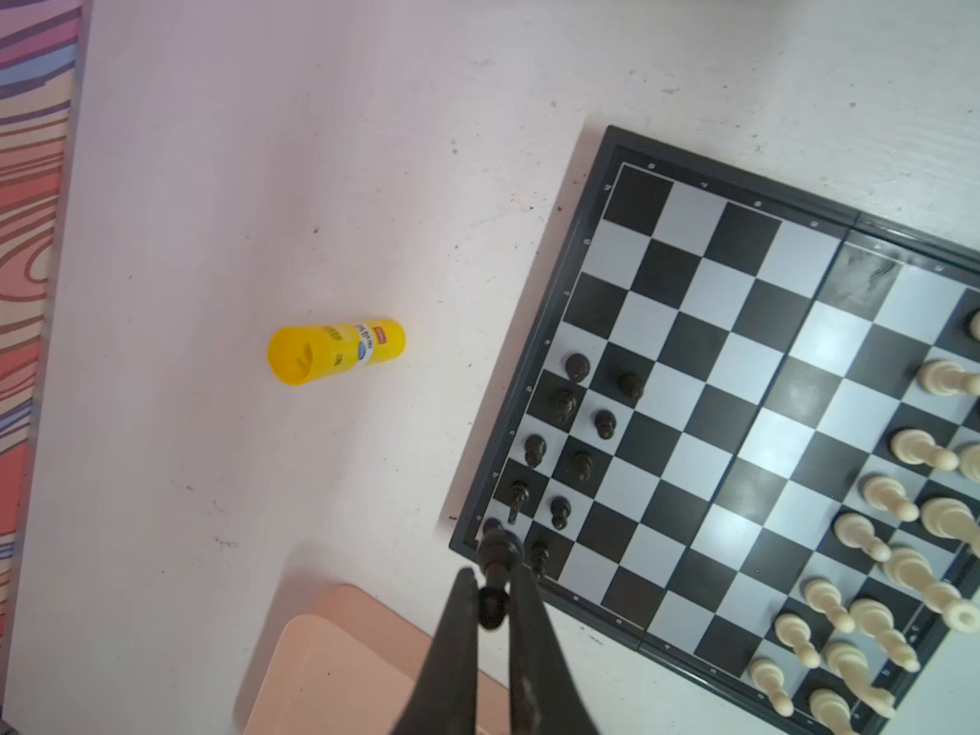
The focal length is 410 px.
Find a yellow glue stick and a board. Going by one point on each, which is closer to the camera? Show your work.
Yellow glue stick: pixel (312, 353), depth ≈ 18.4 cm
Board: pixel (773, 304), depth ≈ 20.7 cm
Comparison: 18.4 < 20.7
Closer: yellow glue stick
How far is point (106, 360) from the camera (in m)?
0.338
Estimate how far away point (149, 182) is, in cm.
30.8
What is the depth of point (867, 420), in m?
0.204
